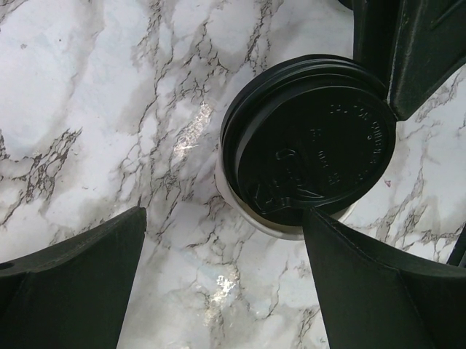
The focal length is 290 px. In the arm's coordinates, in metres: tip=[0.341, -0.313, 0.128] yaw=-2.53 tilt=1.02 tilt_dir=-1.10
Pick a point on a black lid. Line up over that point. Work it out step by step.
Black lid: pixel (308, 130)
Spot straight below the gripper: (200, 214)
Offset right in the image ~ 0.031 m
Offset up in the image ~ 0.035 m
Image right, in the arm's axes = (cos(yaw), sin(yaw)) = (cos(-2.53), sin(-2.53)) = (-0.819, -0.574)
Image up, in the arm's axes = (-sin(yaw), cos(yaw)) = (0.574, -0.819)
Move = offset right * image right + offset up * image up = 0.031 * (-0.819, -0.574) + 0.035 * (0.574, -0.819) = (-0.005, -0.046) m
Target = tip + move = (0.341, -0.313) + (-0.005, -0.046) = (0.336, -0.359) m
Length of the move = sqrt((-0.005)**2 + (-0.046)**2) = 0.046 m
Lined up before the move (within 0.02 m)? 0.046 >= 0.02, so no
